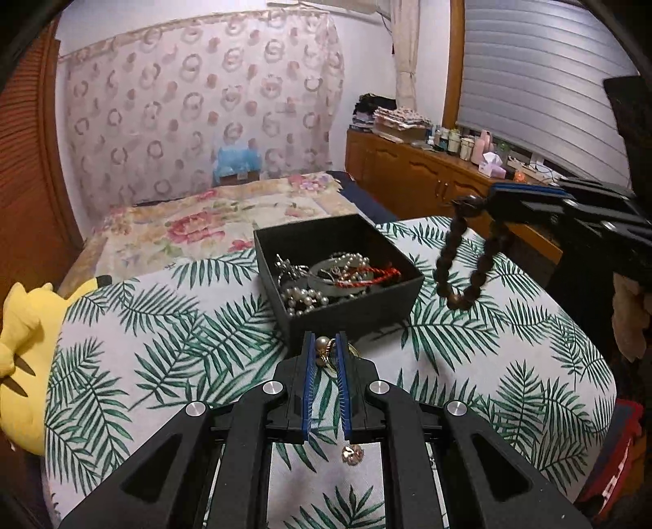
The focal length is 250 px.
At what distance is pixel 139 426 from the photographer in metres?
0.14

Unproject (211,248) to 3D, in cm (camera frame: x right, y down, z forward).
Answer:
(-40.6, -10.1, 82.2)

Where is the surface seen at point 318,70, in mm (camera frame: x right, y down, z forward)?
(-58, -1678, 1516)

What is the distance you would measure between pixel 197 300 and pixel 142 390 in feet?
0.39

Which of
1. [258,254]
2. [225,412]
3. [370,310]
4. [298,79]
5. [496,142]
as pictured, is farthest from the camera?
[298,79]

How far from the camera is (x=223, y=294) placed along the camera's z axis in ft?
0.85

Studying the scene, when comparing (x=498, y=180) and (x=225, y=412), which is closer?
(x=225, y=412)

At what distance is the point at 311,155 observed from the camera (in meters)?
1.97

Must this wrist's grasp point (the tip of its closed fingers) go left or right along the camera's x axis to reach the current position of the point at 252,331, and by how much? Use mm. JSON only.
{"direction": "left", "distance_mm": 68}

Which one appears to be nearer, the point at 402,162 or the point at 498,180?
the point at 498,180

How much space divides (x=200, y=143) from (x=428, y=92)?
6.097 feet

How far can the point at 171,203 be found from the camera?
1.12 metres

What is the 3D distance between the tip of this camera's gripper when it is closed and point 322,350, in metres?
0.07

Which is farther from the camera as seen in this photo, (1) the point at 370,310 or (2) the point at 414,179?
(2) the point at 414,179

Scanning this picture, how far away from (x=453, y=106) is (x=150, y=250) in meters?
2.12

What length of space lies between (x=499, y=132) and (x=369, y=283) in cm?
178.2

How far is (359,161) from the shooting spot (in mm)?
1987

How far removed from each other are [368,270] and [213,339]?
0.555 feet

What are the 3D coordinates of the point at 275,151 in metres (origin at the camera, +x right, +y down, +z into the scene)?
(-0.410, -1.035, 1.846)

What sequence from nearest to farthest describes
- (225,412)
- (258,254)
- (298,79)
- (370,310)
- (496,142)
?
1. (225,412)
2. (370,310)
3. (258,254)
4. (496,142)
5. (298,79)

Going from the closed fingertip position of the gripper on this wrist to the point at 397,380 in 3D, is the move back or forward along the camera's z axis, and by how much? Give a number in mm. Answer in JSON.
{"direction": "forward", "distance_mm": 65}

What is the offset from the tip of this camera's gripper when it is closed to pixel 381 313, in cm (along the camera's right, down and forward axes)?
(5.0, -0.2, 8.7)

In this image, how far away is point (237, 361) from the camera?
0.20 m

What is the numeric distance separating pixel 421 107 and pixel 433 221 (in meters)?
1.86

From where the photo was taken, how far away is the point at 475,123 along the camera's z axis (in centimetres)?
132.1

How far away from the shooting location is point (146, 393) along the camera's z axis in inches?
6.27

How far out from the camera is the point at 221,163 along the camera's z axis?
1.70 metres
